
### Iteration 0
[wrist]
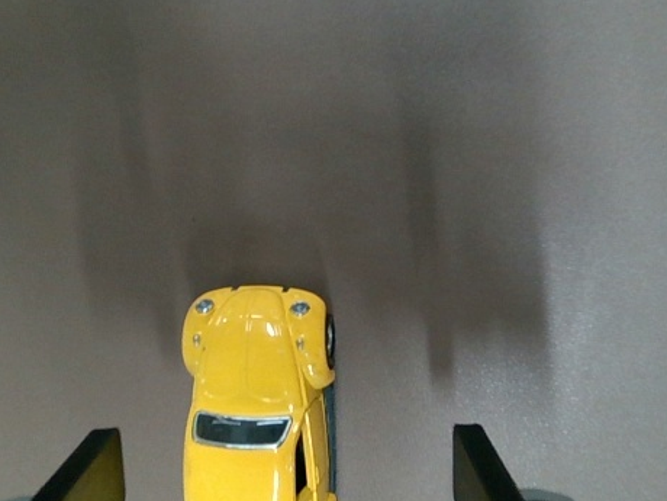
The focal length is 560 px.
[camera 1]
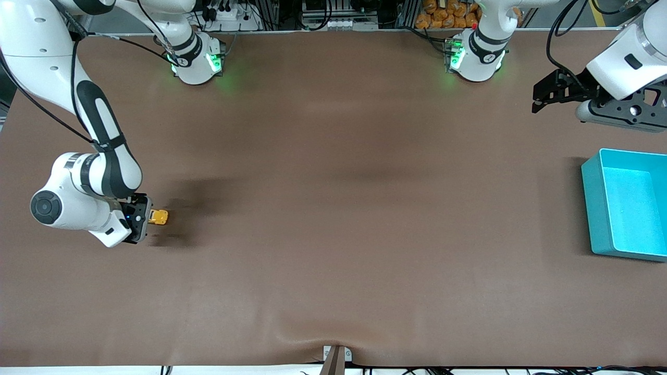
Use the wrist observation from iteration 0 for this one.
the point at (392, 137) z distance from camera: 16.8 cm.

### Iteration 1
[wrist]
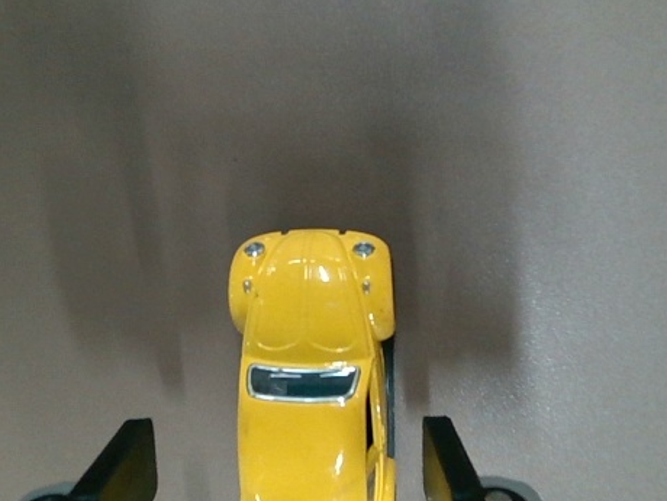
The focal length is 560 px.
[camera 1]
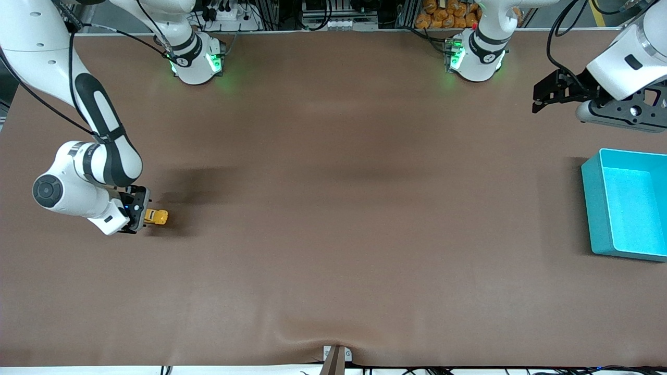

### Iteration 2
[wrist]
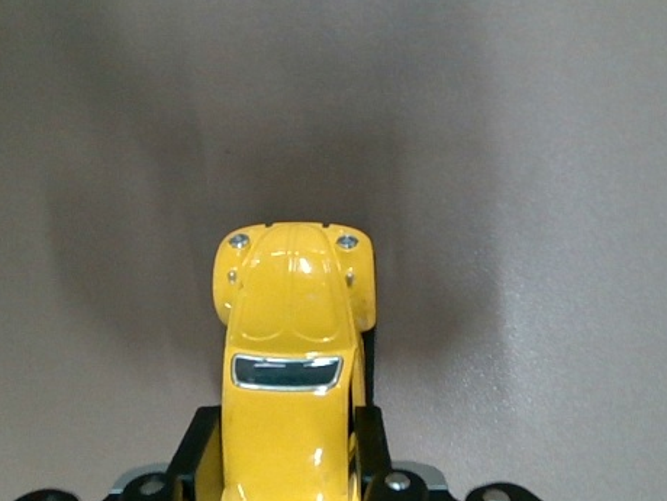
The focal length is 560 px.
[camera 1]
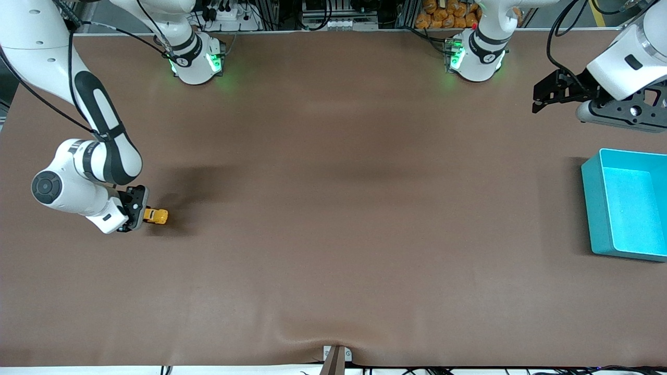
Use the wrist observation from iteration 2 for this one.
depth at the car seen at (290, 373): 14.2 cm.
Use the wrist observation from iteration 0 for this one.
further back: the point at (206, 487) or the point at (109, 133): The point at (109, 133).
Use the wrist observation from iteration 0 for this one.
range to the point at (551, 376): 17.0 cm.
